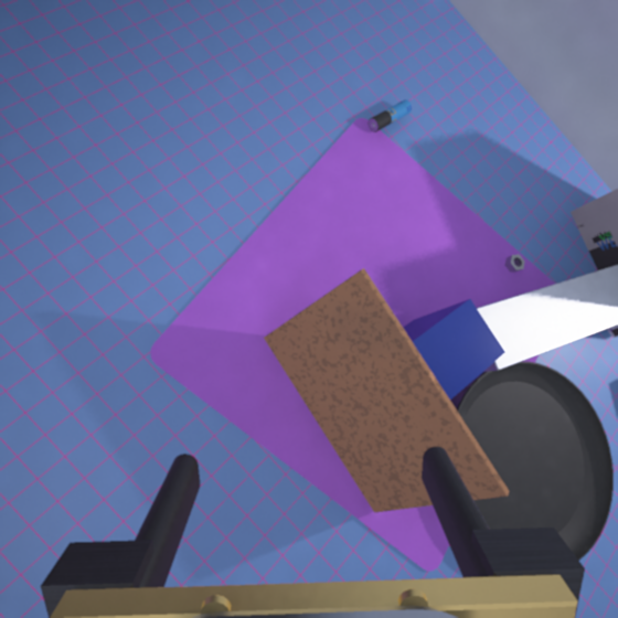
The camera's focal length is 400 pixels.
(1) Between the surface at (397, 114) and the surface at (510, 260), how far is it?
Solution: around 18.9 cm
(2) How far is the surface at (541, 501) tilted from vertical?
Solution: around 90 deg
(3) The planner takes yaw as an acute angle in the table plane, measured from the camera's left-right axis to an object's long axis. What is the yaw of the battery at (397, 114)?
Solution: around 38 deg
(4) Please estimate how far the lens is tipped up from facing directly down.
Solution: around 21 deg
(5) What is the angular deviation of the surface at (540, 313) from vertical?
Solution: around 90 deg
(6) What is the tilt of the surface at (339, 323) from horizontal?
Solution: around 62 deg
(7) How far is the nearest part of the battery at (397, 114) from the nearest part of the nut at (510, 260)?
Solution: around 18.2 cm
